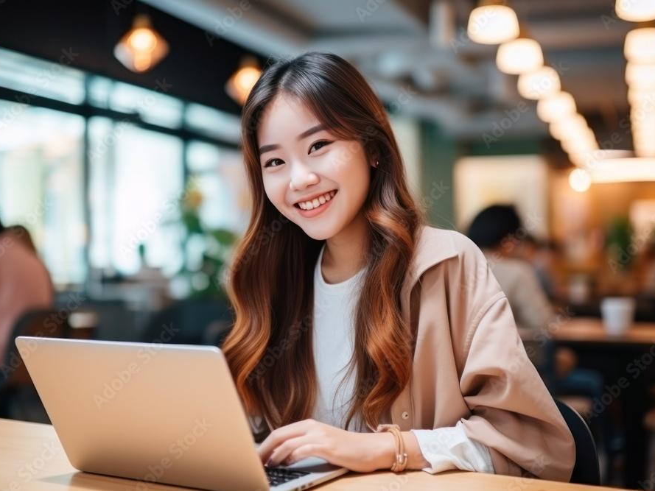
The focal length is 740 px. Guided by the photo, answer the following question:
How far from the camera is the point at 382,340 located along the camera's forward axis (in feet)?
4.24

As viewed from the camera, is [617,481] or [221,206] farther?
[221,206]

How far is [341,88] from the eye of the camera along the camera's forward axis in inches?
53.9

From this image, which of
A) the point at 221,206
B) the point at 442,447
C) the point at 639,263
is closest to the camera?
the point at 442,447

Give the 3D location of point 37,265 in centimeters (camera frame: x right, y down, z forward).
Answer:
(-153, 10, 387)

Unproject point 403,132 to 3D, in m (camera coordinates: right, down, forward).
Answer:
(1.09, -1.63, 10.66)

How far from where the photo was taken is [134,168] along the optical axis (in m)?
6.46

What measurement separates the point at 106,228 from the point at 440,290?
14.7 feet

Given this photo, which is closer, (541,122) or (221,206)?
(221,206)

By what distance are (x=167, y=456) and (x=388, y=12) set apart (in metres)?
5.58

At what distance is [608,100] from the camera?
9.28 m

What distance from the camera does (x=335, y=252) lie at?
4.97 ft

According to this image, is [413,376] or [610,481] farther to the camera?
[610,481]

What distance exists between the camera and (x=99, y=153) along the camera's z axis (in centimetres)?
560

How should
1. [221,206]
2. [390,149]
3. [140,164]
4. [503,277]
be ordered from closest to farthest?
1. [390,149]
2. [503,277]
3. [140,164]
4. [221,206]

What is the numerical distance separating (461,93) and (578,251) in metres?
3.36

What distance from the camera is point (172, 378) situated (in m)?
0.98

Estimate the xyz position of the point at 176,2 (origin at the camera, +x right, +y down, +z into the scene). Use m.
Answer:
(-1.09, -1.76, 5.33)

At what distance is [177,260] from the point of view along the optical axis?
655 centimetres

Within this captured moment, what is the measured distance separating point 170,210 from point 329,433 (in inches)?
210

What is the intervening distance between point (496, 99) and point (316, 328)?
7.25 metres

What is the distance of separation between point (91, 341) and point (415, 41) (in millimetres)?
6108

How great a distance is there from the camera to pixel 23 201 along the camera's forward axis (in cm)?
411
